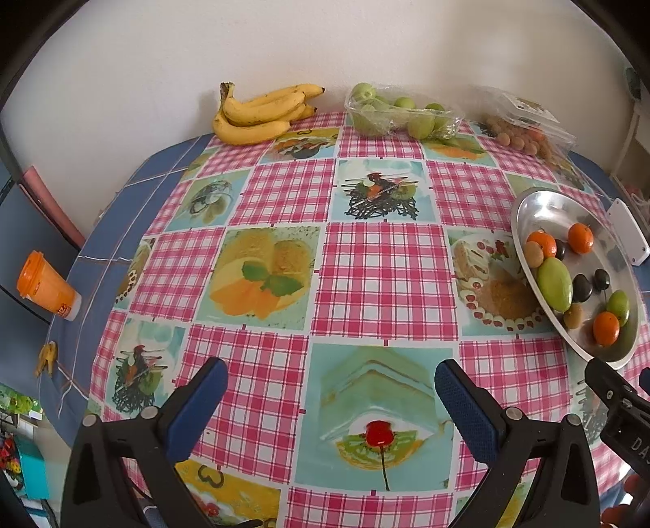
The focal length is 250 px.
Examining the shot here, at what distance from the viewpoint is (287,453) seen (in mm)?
153

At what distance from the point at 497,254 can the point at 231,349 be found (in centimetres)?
27.3

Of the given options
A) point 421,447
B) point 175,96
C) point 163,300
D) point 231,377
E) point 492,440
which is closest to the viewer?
point 492,440

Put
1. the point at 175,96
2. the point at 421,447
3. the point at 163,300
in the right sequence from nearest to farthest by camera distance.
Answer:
the point at 421,447 < the point at 163,300 < the point at 175,96

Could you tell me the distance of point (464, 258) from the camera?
0.709 ft

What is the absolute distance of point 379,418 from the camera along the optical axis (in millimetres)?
160

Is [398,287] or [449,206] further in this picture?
[449,206]

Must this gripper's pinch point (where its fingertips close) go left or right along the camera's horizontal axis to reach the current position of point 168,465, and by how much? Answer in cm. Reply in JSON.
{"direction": "left", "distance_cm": 4.2}

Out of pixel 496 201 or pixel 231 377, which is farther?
pixel 496 201

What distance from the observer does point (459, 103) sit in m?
0.347

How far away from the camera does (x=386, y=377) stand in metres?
0.175

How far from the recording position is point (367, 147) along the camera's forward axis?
32.2 centimetres

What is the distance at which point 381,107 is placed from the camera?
13.83 inches

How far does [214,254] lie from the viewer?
0.261m

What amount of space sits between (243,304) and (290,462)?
146 millimetres

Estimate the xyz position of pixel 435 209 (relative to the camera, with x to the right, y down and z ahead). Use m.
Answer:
(0.118, -0.085, 0.252)

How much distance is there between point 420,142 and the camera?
0.324 meters

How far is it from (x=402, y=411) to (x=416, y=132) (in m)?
0.367

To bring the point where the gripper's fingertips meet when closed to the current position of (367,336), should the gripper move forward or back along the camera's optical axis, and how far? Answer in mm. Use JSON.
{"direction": "forward", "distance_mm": 63}

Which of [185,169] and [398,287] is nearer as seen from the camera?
[398,287]

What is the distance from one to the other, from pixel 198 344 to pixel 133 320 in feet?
0.389

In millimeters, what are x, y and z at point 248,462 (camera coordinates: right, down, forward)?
(-63, 137, 151)

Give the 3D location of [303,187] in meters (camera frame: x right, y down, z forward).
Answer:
(-0.032, -0.123, 0.295)

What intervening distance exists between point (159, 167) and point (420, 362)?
0.634m

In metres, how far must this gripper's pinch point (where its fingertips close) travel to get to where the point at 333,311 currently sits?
0.079

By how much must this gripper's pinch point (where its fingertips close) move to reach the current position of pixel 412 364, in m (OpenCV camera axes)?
(0.064, 0.026, 0.046)

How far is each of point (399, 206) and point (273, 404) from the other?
0.233 m
